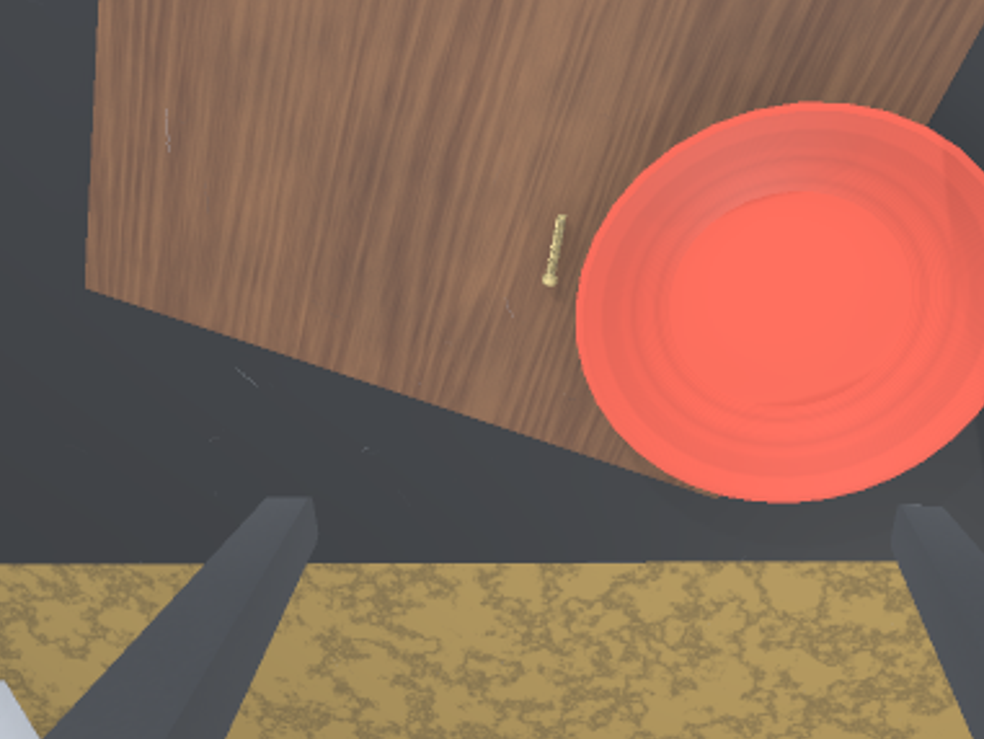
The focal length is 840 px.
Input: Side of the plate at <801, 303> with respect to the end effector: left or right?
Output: Right
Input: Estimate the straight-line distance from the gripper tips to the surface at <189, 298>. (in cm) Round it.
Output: 33 centimeters
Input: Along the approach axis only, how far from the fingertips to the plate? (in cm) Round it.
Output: 24 centimeters
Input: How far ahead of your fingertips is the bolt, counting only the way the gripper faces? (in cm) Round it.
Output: 24 centimeters
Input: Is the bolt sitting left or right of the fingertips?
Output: Left
